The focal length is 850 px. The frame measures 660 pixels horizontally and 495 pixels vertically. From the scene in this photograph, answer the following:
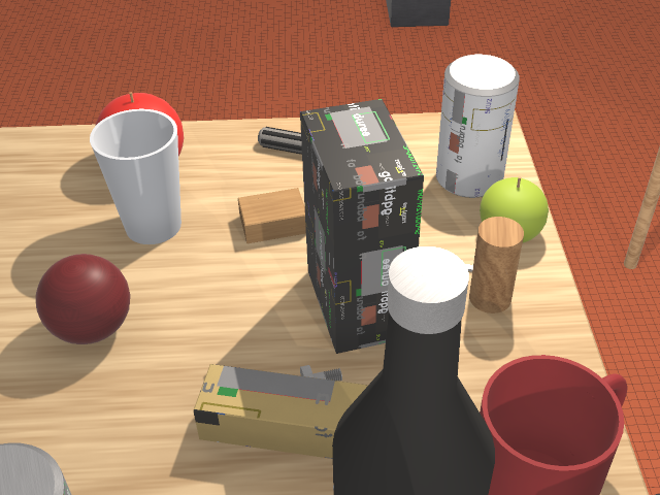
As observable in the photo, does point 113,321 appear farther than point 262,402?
Yes

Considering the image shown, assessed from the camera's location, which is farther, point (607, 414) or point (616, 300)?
point (616, 300)

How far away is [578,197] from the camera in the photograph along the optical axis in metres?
2.04

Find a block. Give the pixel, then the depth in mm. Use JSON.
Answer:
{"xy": [272, 216], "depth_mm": 765}

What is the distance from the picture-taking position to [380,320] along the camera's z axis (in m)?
0.66

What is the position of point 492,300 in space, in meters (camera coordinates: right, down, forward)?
(0.133, 0.044, 0.696)

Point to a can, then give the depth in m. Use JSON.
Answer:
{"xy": [475, 124], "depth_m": 0.752}

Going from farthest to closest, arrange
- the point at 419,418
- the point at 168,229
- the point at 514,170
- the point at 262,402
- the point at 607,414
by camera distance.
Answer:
1. the point at 514,170
2. the point at 168,229
3. the point at 262,402
4. the point at 607,414
5. the point at 419,418

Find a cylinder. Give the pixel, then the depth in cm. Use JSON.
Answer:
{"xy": [495, 264], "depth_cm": 66.8}

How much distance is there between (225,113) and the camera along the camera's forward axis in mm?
2312

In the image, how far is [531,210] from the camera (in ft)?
2.39

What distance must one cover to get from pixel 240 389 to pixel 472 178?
1.039ft

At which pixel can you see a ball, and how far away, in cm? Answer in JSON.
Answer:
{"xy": [83, 299], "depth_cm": 64.3}

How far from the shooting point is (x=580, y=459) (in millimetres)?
575

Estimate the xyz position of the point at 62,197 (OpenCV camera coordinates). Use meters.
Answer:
(-0.257, -0.048, 0.825)

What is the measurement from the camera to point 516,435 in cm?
59.4

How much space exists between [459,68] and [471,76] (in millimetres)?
17

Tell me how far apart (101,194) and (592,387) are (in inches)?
19.91

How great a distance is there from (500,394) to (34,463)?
0.937ft

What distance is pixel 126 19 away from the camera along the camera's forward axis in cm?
270.1

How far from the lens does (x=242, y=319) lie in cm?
70.7
